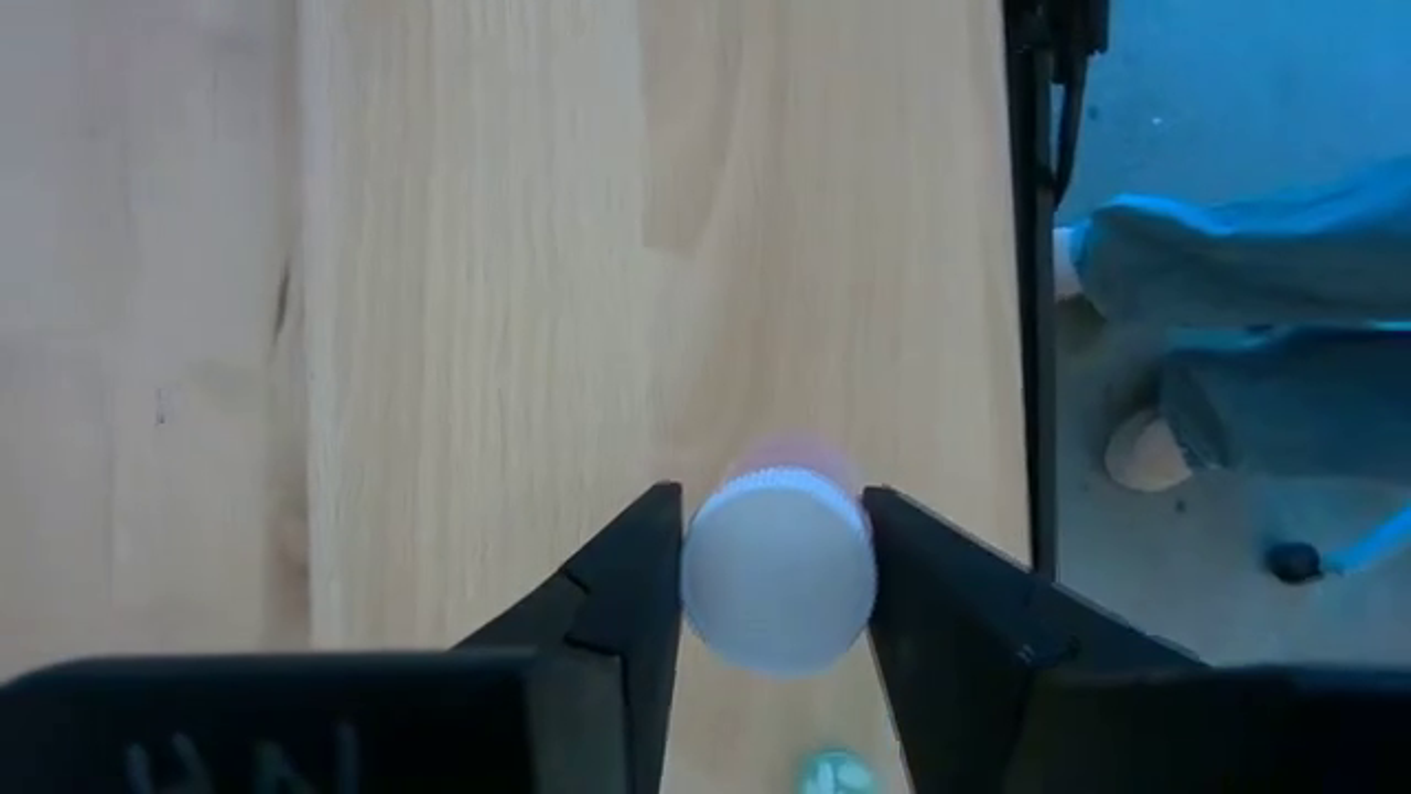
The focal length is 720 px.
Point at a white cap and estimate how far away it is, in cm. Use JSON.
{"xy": [777, 554], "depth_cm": 9.5}
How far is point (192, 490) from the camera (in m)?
0.233
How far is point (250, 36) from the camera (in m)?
0.240
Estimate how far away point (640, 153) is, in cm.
20.0
